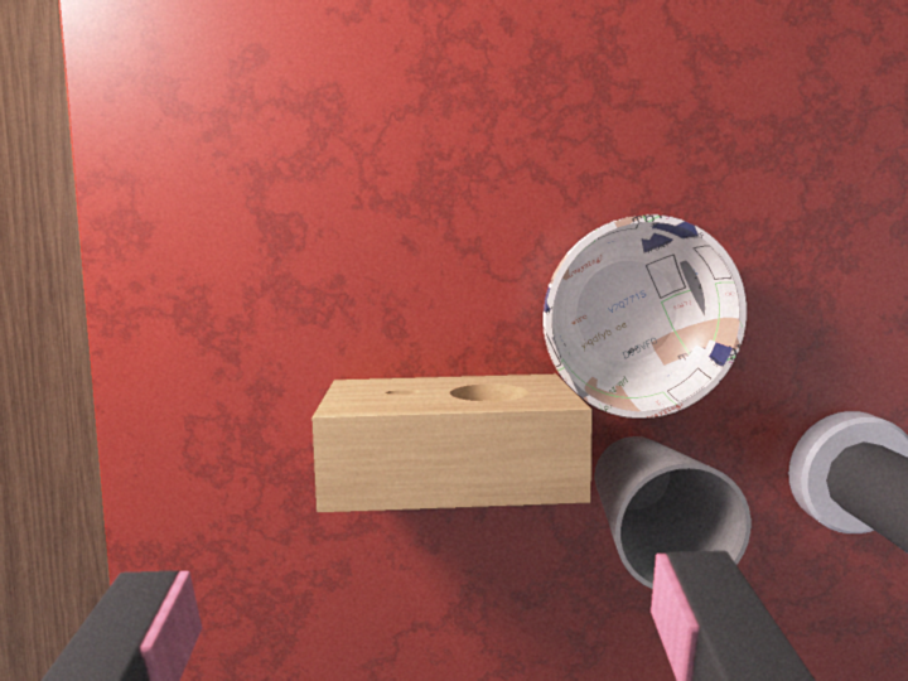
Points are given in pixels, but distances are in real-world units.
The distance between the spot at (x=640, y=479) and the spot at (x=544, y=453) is 0.063 metres.
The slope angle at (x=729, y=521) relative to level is 83°.
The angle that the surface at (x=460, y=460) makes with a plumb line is 90°.
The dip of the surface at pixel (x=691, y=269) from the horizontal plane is 46°.
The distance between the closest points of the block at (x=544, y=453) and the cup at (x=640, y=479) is 0.020 metres.
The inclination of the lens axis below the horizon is 81°.
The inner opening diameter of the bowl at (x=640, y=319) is 0.126 metres.
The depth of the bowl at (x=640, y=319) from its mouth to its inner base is 0.042 metres.
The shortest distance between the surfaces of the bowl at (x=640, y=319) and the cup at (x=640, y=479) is 0.021 metres.
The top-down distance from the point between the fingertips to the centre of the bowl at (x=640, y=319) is 0.149 metres.
